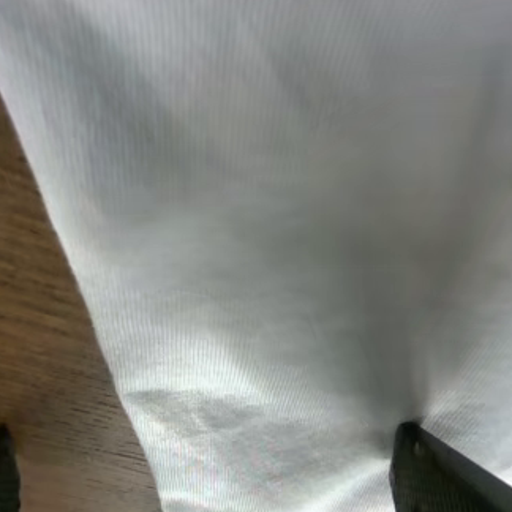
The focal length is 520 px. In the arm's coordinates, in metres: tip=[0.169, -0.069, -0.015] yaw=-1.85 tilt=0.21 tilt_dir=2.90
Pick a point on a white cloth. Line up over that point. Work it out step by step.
White cloth: pixel (373, 176)
Spot straight below the gripper: (203, 437)
Error right in the picture ≈ 0.021 m
Error up in the picture ≈ 0.056 m
Picture right, in the arm's axes = (cos(yaw), sin(yaw)) = (cos(-1.85), sin(-1.85)) = (-0.276, -0.961)
Picture up, in the arm's axes = (-sin(yaw), cos(yaw)) = (0.961, -0.276)
Move = error right · picture right + error up · picture up = 0.021 · (-0.276, -0.961) + 0.056 · (0.961, -0.276) = (0.048, -0.036) m
New position = tip + move = (0.169, -0.069) + (0.048, -0.036) = (0.217, -0.105) m
Distance to move = √(0.048² + (-0.036)²) = 0.060 m
Already lined up (within 0.02 m)? 0.060 ≥ 0.02, so no
